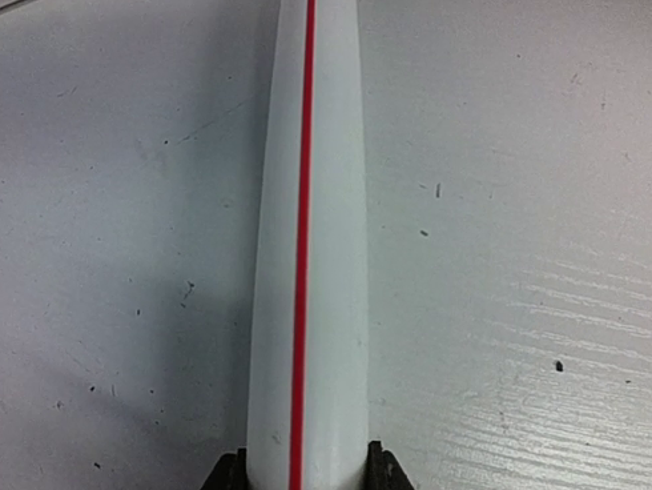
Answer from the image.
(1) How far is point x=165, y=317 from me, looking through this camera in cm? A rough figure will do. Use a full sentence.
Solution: Judging by eye, point x=165, y=317 is 12cm from the camera.
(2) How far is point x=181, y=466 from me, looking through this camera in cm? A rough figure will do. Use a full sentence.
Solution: Judging by eye, point x=181, y=466 is 10cm from the camera.
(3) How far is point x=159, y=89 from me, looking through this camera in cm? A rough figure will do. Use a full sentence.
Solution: Judging by eye, point x=159, y=89 is 15cm from the camera.
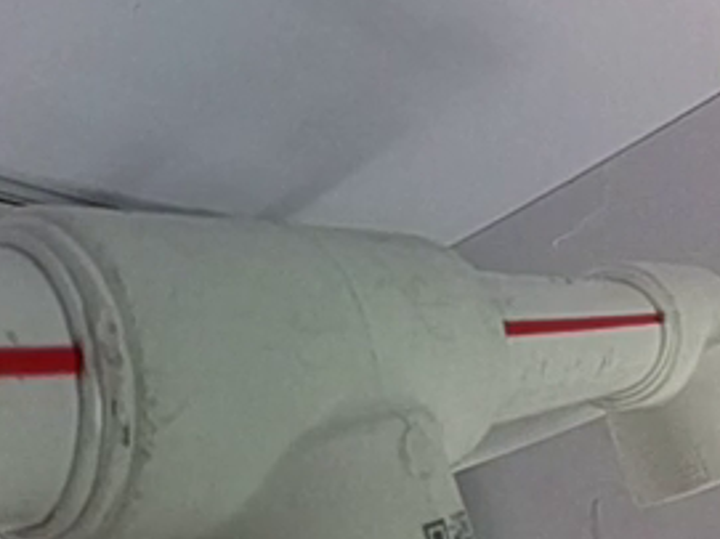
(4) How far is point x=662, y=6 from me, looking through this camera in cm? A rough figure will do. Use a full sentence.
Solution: Judging by eye, point x=662, y=6 is 62cm from the camera.
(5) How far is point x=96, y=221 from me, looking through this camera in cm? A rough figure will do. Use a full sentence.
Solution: Judging by eye, point x=96, y=221 is 8cm from the camera.
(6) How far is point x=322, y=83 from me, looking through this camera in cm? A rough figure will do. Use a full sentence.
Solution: Judging by eye, point x=322, y=83 is 61cm from the camera.
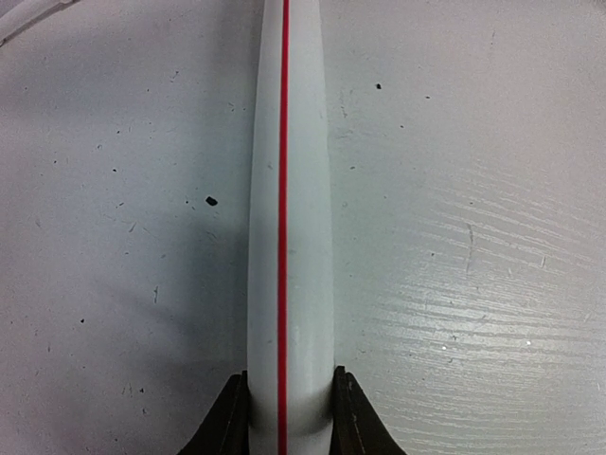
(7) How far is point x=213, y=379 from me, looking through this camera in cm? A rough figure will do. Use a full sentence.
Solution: Judging by eye, point x=213, y=379 is 10cm from the camera.
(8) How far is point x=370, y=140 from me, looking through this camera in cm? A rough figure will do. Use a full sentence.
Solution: Judging by eye, point x=370, y=140 is 12cm from the camera.
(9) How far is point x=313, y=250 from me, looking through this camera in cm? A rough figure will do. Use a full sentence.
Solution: Judging by eye, point x=313, y=250 is 9cm from the camera.
